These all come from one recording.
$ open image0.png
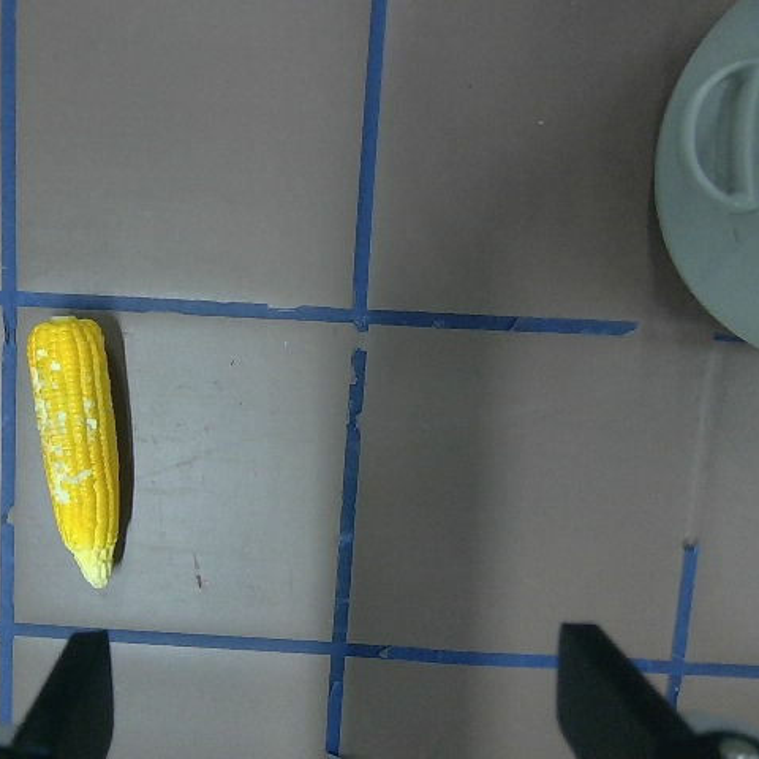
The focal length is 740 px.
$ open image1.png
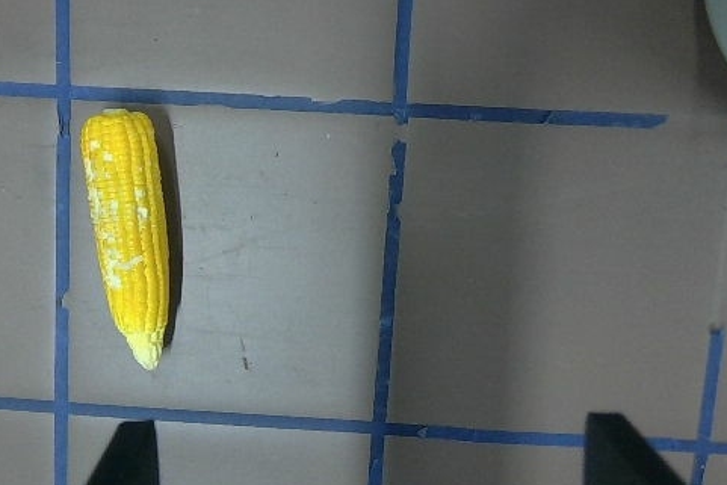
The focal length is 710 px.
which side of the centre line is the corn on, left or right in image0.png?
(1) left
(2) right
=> (1)
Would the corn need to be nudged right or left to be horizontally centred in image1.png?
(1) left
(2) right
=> (2)
